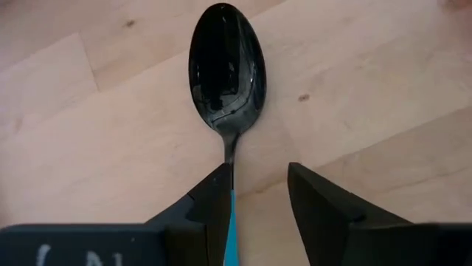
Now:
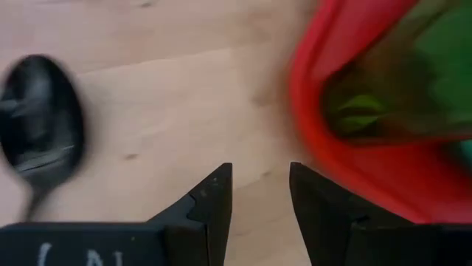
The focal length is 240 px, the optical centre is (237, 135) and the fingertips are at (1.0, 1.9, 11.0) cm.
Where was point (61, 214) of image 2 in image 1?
[253, 156]
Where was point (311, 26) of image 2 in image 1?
out of view
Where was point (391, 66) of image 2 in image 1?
out of view
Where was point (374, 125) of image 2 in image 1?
out of view
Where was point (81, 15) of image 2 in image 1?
out of view
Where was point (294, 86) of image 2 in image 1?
out of view
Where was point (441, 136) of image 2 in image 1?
out of view
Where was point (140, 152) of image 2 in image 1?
[312, 93]
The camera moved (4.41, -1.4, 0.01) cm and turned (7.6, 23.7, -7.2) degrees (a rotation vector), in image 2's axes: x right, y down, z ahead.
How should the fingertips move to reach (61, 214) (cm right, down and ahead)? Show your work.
Match in image 1: (253, 156)
Lens distortion: small
Corrected for the turn = (253, 156) rotated by (-7.6, -23.7, 7.2) degrees = (144, 187)
Parallax in x = 144 - 61 = 83 px
Pixels from centre = 144 - 237 = -93 px
Depth = (focal length × move right - pixels from centre × move ahead) / parallax = (240 × 4.41 - (-93) × 0.01) / 83 = (1058.4 - (-0.93)) / 83 = 1059.33 / 83 = 12.8 cm
Right of the camera ≈ -9.6 cm
Down from the camera ≈ 4.3 cm
Offset = (right, down, depth) - fingertips = (-9.6, 4.3, 12.8) - (1.0, 1.9, 11.0) = (-10.6, 2.4, 1.8) cm
Between the fingers? no
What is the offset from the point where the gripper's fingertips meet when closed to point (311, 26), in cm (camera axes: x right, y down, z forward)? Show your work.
Match in image 1: out of view, so can't triangulate
Depth by eye ≈ 16.7 cm
Right of the camera = (x - centre x) × depth / focal length = (311 - 237) × 16.7 / 240 = 5.1 cm
Down from the camera = (y - centre y) × depth / focal length = (26 - 135) × 16.7 / 240 = -7.6 cm
Offset = (right, down, depth) - fingertips = (5.1, -7.6, 16.7) - (1.0, 1.9, 11.0) = (4.1, -9.5, 5.7) cm
Between the fingers? no
